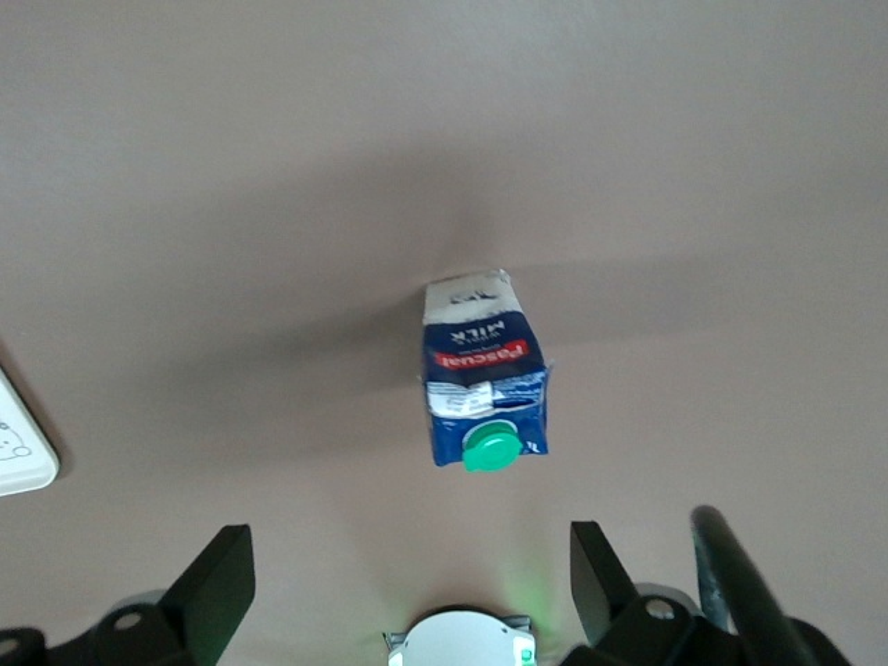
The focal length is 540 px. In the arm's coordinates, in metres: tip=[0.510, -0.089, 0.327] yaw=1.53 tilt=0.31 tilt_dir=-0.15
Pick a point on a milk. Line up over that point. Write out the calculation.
Milk: pixel (482, 386)
Spot straight below the gripper: (444, 245)
Offset right in the image ≈ 0.027 m
Offset up in the image ≈ -0.036 m
Image right, in the arm's axes = (cos(yaw), sin(yaw)) = (cos(1.53), sin(1.53)) = (0.041, 0.999)
Image up, in the arm's axes = (-sin(yaw), cos(yaw)) = (-0.999, 0.041)
Move = offset right · image right + offset up · image up = 0.027 · (0.041, 0.999) + (-0.036) · (-0.999, 0.041) = (0.037, 0.025) m
New position = tip + move = (0.510, -0.089) + (0.037, 0.025) = (0.547, -0.064) m
Length of the move = √(0.037² + 0.025²) = 0.045 m
Lined up already (within 0.02 m)? 0.045 ≥ 0.02, so no
